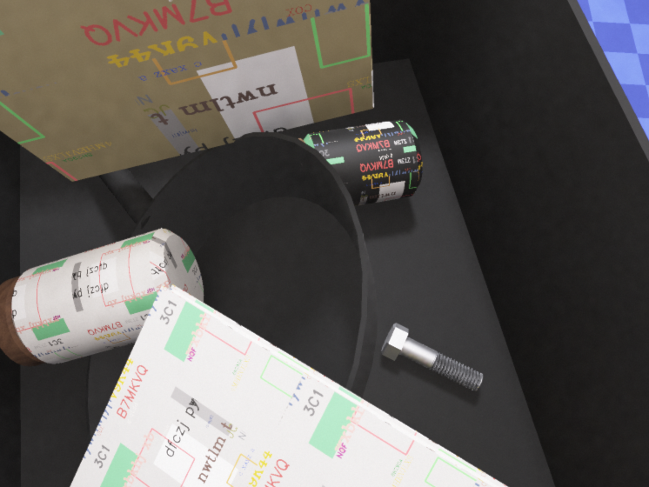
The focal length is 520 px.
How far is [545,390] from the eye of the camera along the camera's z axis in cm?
38.7

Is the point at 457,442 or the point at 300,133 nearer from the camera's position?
the point at 457,442

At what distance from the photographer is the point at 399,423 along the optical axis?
0.687ft

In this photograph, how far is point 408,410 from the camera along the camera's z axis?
0.41 m

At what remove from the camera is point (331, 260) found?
0.30m

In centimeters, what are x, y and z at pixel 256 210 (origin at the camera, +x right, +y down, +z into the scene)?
(-4.8, -2.4, 36.5)

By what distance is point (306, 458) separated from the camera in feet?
0.69

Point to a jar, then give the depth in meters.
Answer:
(373, 159), 0.419 meters

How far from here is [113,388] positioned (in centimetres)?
36.0

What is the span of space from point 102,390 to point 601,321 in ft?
1.07

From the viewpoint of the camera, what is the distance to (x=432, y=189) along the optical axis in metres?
0.49

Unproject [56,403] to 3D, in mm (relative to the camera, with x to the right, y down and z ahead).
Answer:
(-207, 124, 396)

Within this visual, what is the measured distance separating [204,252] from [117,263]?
86 millimetres

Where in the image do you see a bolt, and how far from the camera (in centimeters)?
(428,357), 40.8 centimeters

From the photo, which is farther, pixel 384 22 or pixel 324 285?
pixel 384 22

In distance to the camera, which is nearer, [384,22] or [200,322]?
[200,322]

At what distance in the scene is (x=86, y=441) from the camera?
1.273 ft

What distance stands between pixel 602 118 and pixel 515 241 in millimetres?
131

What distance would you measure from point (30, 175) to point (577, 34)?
44.7cm
